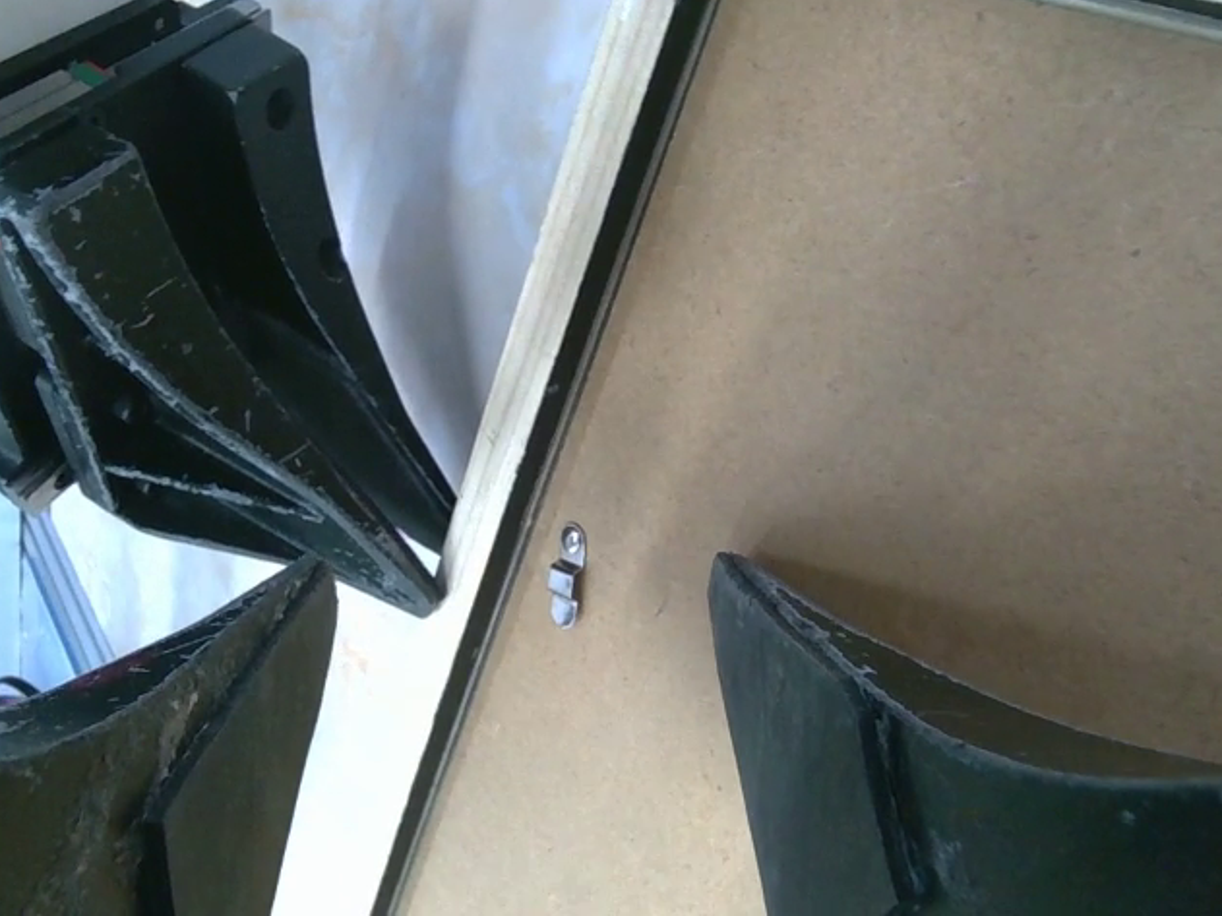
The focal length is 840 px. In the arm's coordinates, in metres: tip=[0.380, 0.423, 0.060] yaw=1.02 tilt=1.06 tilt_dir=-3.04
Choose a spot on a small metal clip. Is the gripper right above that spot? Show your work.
Small metal clip: at (576, 543)
Spot straight below the gripper: (639, 547)
Error right in the image ≈ -0.016 m
Error up in the image ≈ -0.002 m
Image right, in the arm's axes = (cos(yaw), sin(yaw)) = (cos(1.02), sin(1.02)) = (0.523, 0.852)
Image up, in the arm's axes = (-sin(yaw), cos(yaw)) = (-0.852, 0.523)
Move = error right · image right + error up · image up = -0.016 · (0.523, 0.852) + (-0.002) · (-0.852, 0.523) = (-0.007, -0.015) m
New position = tip + move = (0.380, 0.423) + (-0.007, -0.015) = (0.373, 0.408) m
Distance to move = √((-0.007)² + (-0.015)²) = 0.017 m
Lined up (within 0.02 m)? 0.017 < 0.02, so yes
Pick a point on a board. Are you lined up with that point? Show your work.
Board: at (975, 382)
Spot straight below the gripper: (639, 547)
Error right in the image ≈ 0.063 m
Error up in the image ≈ 0.034 m
Image right, in the arm's axes = (cos(yaw), sin(yaw)) = (cos(1.02), sin(1.02)) = (0.523, 0.852)
Image up, in the arm's axes = (-sin(yaw), cos(yaw)) = (-0.852, 0.523)
Move = error right · image right + error up · image up = 0.063 · (0.523, 0.852) + 0.034 · (-0.852, 0.523) = (0.004, 0.071) m
New position = tip + move = (0.380, 0.423) + (0.004, 0.071) = (0.384, 0.494) m
Distance to move = √(0.004² + 0.071²) = 0.071 m
Lined up (within 0.02 m)? 0.071 ≥ 0.02, so no
